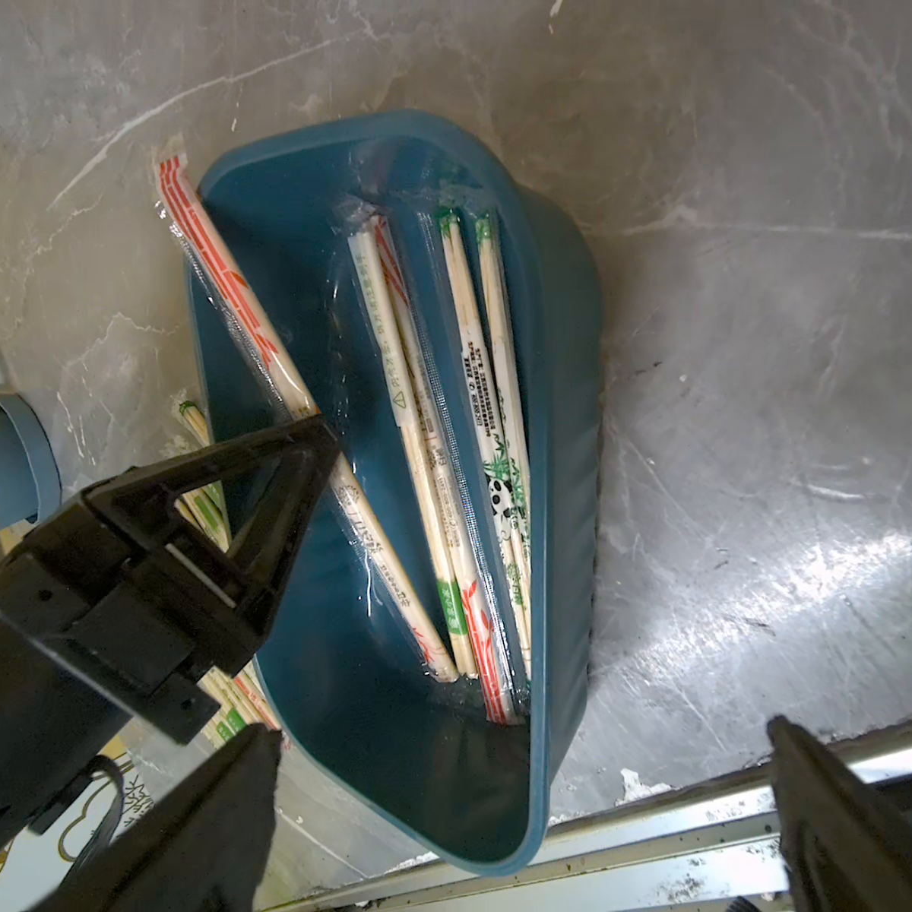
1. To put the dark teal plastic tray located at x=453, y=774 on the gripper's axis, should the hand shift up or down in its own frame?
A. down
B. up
A. down
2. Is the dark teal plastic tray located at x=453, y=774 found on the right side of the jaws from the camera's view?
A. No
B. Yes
A. No
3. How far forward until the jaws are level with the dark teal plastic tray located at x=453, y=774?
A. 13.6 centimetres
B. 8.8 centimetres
B. 8.8 centimetres
